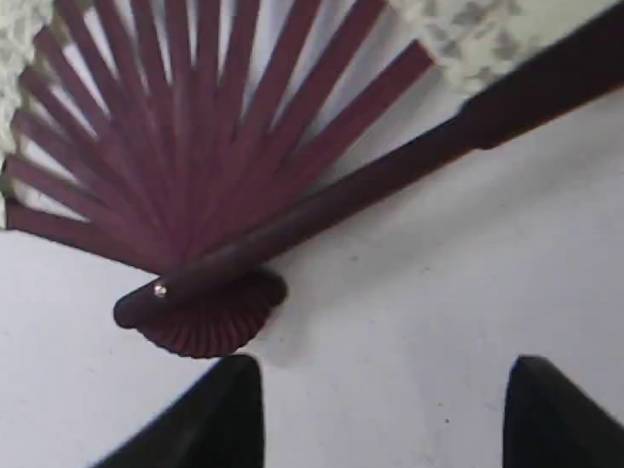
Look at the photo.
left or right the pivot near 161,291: Left
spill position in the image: Spill not found
